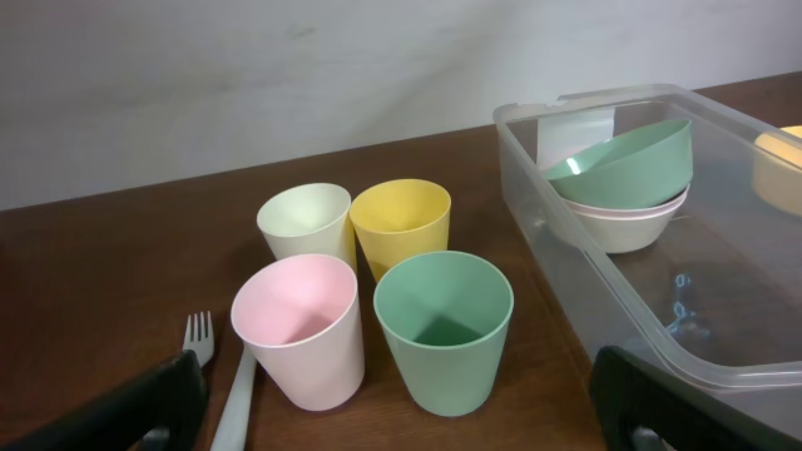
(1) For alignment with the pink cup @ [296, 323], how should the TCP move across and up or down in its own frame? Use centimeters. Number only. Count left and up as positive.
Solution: 7.5, -11.6
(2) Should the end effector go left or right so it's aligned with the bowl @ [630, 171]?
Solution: right
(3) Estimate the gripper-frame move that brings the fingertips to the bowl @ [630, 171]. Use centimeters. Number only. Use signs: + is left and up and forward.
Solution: -16.7, -2.1, 21.4
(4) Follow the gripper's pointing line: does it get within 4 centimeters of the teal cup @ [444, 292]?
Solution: No.
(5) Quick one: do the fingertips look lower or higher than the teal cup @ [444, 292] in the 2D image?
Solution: Lower.
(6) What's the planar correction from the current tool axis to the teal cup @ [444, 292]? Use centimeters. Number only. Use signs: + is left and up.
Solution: -2.8, -8.5
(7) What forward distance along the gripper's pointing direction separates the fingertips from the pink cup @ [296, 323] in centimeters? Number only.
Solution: 15.7
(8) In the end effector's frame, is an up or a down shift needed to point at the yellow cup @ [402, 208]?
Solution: down
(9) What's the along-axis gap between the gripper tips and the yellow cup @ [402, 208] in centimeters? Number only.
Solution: 24.7
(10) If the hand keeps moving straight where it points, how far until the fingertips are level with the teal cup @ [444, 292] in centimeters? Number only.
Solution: 15.1
